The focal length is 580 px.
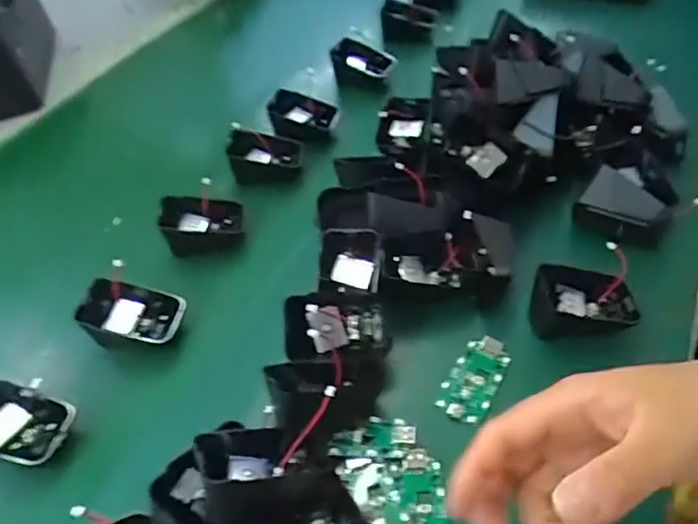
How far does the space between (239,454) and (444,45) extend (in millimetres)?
457

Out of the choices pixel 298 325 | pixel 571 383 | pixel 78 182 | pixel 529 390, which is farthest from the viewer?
pixel 78 182

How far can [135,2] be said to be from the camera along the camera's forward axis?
90.8 cm

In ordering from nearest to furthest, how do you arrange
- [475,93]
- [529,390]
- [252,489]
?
[252,489] < [529,390] < [475,93]

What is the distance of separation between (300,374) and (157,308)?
0.430ft

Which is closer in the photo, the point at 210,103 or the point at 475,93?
the point at 475,93

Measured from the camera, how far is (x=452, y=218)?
43.5 centimetres

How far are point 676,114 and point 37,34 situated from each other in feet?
2.39

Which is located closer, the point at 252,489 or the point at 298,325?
the point at 252,489

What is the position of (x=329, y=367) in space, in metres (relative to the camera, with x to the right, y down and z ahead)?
(-0.012, 0.068, 0.372)

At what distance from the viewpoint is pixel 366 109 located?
0.70 metres

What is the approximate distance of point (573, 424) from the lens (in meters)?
0.25

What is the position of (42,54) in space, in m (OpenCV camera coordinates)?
(-0.381, -0.258, 0.721)

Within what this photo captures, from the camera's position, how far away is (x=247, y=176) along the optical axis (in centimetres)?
54.5

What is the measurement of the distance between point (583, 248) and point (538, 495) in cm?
24.1

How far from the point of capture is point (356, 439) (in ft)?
1.16

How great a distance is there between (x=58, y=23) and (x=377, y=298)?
2.921 ft

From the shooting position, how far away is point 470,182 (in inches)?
18.25

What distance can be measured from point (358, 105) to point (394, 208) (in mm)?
307

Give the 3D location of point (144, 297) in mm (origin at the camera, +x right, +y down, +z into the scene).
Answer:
(-155, 27, 440)

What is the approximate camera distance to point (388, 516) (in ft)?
1.06

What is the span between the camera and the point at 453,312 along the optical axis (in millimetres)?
408

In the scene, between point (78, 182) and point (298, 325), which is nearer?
point (298, 325)
